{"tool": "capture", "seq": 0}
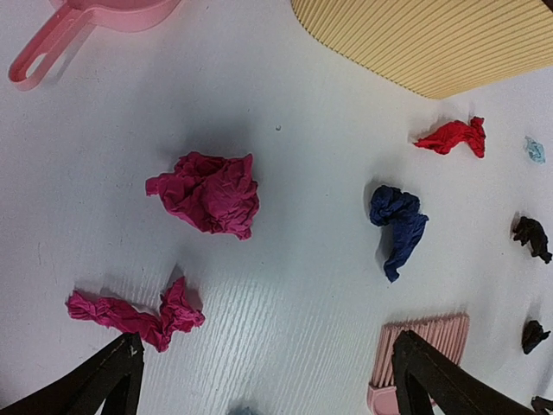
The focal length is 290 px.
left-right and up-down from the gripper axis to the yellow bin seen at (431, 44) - right: 11.5 centimeters / up: 11.8 centimeters
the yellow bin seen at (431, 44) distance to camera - 16.4 centimeters
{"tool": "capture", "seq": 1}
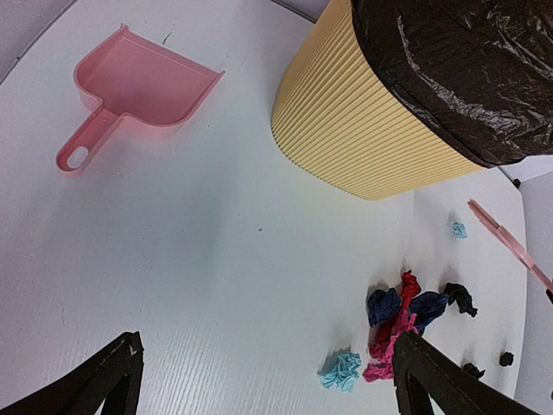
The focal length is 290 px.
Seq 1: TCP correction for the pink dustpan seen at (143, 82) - left: 13.9 centimeters / up: 8.5 centimeters
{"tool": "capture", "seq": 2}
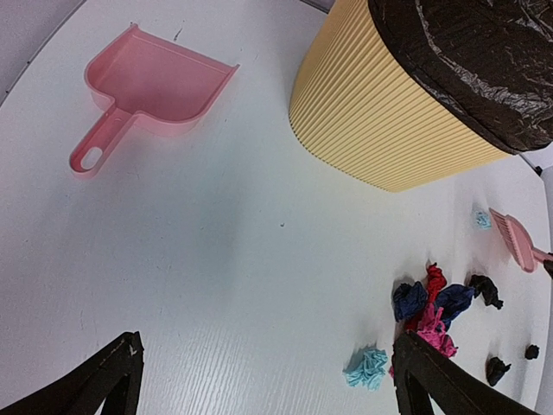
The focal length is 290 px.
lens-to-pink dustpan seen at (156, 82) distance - 28.4 centimeters
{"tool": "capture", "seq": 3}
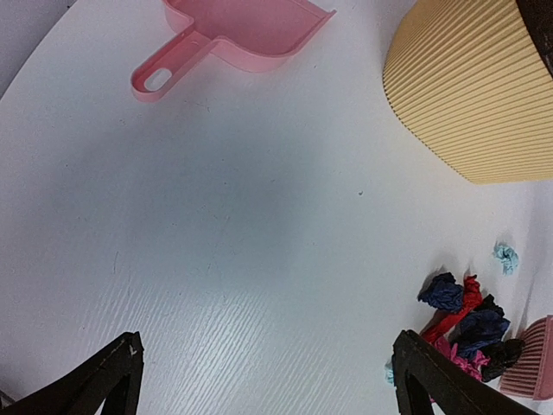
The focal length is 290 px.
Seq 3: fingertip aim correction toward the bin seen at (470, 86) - right: 14.9 centimeters / up: 9.2 centimeters
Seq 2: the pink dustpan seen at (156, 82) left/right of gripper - left
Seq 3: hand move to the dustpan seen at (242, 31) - left: 2.4 centimeters / up: 12.7 centimeters / forward: 22.1 centimeters
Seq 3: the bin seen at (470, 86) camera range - 16.9 centimeters
